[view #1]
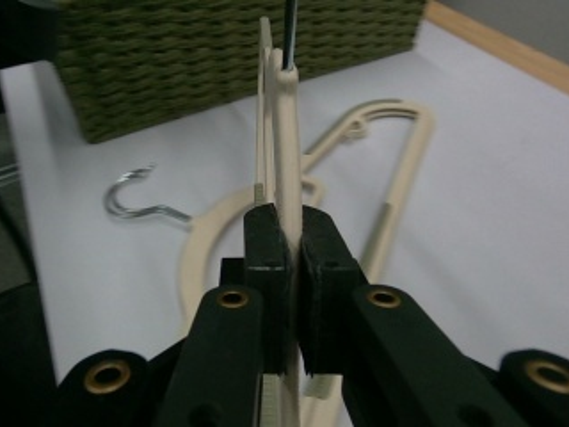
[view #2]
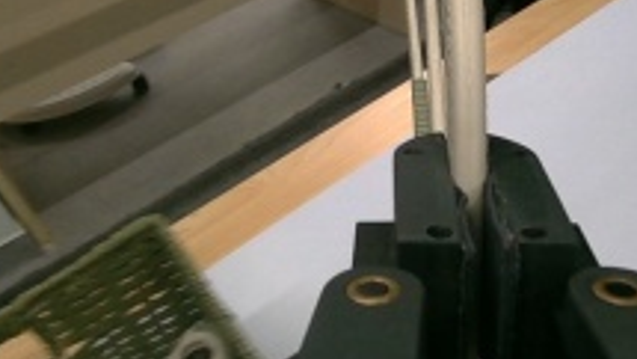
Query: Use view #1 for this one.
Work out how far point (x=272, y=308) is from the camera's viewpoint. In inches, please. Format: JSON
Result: {"estimate_in": 3.1}
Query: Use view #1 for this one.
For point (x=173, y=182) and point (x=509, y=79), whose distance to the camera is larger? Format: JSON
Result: {"estimate": "point (x=509, y=79)"}
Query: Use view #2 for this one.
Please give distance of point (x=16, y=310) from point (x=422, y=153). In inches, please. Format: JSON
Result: {"estimate_in": 13.6}
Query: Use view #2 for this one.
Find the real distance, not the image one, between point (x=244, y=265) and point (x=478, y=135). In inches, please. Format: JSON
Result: {"estimate_in": 17.7}
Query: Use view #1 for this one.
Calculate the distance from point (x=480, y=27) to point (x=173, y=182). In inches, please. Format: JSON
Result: {"estimate_in": 18.3}
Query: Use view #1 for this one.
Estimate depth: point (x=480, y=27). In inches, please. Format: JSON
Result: {"estimate_in": 20.8}
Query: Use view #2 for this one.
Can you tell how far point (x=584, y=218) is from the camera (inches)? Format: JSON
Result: {"estimate_in": 18.6}
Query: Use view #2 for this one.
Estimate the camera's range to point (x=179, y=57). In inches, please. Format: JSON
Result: {"estimate_in": 83.6}
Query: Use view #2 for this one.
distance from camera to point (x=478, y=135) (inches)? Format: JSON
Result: {"estimate_in": 3.6}
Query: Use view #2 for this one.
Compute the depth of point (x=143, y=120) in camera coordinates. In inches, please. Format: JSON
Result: {"estimate_in": 74.6}
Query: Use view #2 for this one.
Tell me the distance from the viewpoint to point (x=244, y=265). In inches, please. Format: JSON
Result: {"estimate_in": 20.7}
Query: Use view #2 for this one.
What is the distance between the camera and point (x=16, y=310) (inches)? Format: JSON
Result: {"estimate_in": 15.0}
